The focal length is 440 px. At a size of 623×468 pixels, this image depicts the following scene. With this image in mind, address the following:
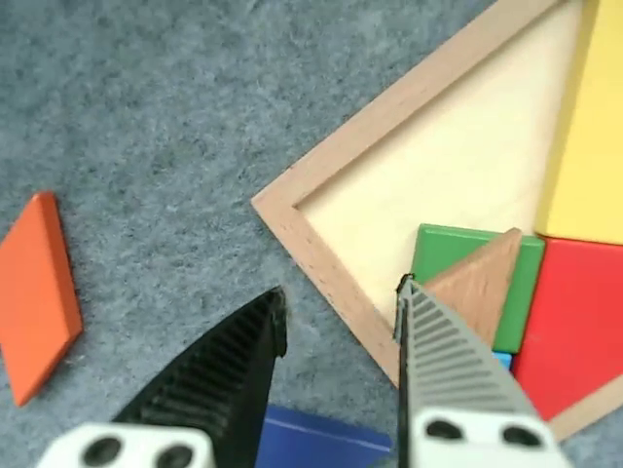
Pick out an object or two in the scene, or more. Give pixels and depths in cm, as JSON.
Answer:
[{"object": "orange parallelogram", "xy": [38, 293], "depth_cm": 14.3}, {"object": "tan triangle", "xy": [477, 278], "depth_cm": 12.0}]

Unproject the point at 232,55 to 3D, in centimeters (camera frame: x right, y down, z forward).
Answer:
(-2.4, -5.4, 13.4)

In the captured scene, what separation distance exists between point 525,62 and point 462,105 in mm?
20

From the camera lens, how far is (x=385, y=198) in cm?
13.6

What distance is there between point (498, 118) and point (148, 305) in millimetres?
127

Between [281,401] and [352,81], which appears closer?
[352,81]

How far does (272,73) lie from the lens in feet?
0.439

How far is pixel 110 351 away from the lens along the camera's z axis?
0.155 meters

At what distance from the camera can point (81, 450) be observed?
0.070 metres

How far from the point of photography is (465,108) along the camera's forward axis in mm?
130

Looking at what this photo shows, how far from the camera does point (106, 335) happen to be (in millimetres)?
155

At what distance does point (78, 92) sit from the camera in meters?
0.139

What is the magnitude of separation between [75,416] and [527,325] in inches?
6.24

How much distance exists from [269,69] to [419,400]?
10.1 cm

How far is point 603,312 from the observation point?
12.9 centimetres

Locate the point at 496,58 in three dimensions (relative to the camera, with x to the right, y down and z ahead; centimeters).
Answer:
(5.3, -5.0, 12.6)

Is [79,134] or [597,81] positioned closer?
[597,81]
